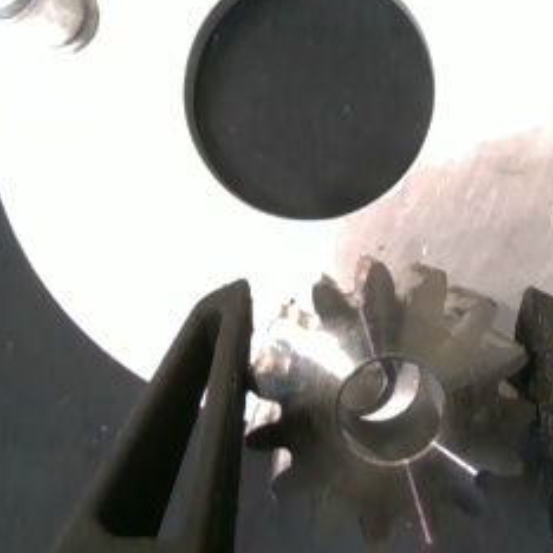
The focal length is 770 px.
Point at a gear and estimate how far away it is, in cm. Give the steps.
Position in the image: (391, 417)
Edges: (270, 338), (519, 463)
Span in pixels = sqrt((519 - 270)^2 + (463 - 338)^2) = 279 px
Real span: about 4.1 cm
Distance from the camera = focal length * real span / span in pixels = 770 * 4.1 / 279 = 11.3 cm
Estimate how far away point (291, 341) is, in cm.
10.9
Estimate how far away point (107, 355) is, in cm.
17.2
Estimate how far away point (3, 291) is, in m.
0.17
